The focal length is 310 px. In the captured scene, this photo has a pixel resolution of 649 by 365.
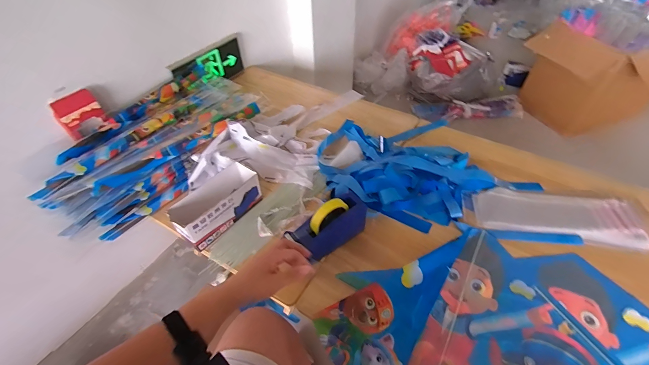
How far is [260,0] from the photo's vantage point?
4.198 feet

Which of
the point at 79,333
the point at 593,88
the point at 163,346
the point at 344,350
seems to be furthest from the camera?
the point at 593,88

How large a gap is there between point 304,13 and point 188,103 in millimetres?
726

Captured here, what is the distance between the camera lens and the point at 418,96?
1.975 meters

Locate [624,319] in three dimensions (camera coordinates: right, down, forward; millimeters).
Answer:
(605, 277, 622)

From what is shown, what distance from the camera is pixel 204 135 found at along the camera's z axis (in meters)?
0.911

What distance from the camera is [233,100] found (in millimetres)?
1040

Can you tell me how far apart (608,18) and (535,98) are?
21.55 inches

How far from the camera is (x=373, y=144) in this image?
37.46 inches

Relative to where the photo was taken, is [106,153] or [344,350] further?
[106,153]

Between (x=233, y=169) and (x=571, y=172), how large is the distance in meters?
1.081

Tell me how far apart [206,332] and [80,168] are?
0.611 metres

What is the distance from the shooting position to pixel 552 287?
66.7cm

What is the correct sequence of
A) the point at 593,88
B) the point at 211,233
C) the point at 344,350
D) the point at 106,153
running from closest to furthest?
the point at 344,350 → the point at 211,233 → the point at 106,153 → the point at 593,88

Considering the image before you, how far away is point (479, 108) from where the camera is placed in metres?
1.837

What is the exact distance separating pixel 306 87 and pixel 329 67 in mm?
531

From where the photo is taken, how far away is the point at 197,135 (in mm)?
901

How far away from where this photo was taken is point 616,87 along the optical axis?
1565 mm

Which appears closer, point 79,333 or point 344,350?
point 344,350

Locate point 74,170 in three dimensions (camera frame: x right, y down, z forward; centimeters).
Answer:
(-61.6, -2.9, 76.2)

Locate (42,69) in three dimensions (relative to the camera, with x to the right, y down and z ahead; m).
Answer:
(-0.638, -0.257, 0.700)

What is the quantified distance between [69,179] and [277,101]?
72.8 cm

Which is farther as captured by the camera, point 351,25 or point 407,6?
point 407,6
